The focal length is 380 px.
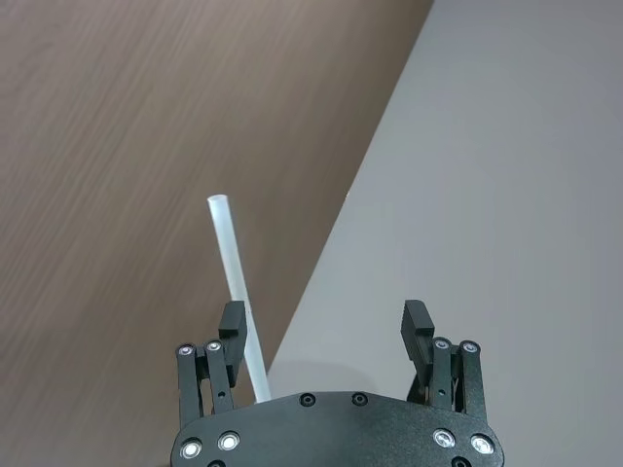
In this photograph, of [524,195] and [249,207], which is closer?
[249,207]

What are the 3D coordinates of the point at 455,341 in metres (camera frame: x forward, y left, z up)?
(0.709, -0.268, -0.198)

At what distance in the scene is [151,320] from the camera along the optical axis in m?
0.503

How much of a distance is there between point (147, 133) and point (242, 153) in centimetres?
15.6

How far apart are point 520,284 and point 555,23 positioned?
0.544m

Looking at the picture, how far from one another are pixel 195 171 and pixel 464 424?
0.433 metres

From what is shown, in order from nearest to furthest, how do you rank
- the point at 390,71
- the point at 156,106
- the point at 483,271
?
the point at 156,106 < the point at 483,271 < the point at 390,71

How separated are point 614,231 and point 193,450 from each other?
77.2 cm

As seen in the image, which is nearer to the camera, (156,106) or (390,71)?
(156,106)

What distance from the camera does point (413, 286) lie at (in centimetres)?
76.6

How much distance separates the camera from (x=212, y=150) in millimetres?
494

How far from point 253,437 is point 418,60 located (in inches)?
36.92

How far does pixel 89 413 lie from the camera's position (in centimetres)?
46.9

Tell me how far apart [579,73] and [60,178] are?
882 mm

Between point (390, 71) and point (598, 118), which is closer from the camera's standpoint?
point (598, 118)

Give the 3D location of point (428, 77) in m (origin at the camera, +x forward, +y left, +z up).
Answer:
(0.864, -0.268, 0.359)

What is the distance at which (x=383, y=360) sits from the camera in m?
0.757

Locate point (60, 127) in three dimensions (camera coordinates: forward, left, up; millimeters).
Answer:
(334, 220, 95)

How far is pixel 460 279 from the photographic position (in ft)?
2.404

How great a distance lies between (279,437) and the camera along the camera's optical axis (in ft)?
0.402

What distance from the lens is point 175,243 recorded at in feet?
1.620

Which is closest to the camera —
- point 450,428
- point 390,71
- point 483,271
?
point 450,428

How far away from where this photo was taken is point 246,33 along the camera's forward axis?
1.567 feet
